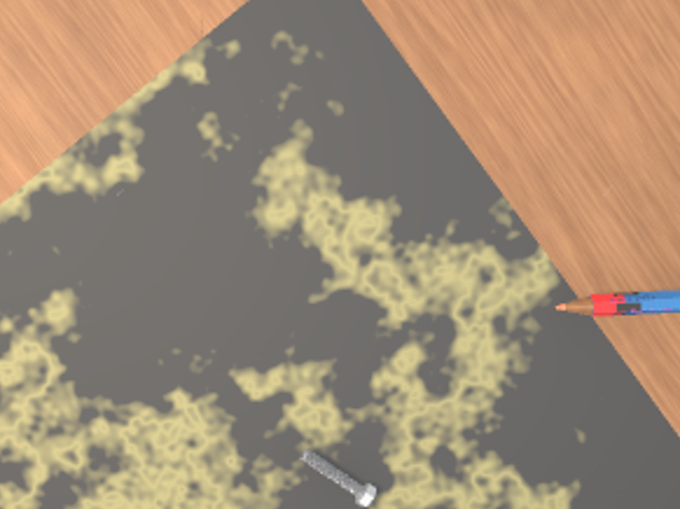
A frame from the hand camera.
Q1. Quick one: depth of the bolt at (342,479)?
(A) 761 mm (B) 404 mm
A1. (B) 404 mm

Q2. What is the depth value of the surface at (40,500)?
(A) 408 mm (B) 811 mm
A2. (A) 408 mm

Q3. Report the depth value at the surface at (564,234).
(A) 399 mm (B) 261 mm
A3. (A) 399 mm

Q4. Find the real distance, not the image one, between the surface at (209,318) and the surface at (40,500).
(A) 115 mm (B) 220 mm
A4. (A) 115 mm

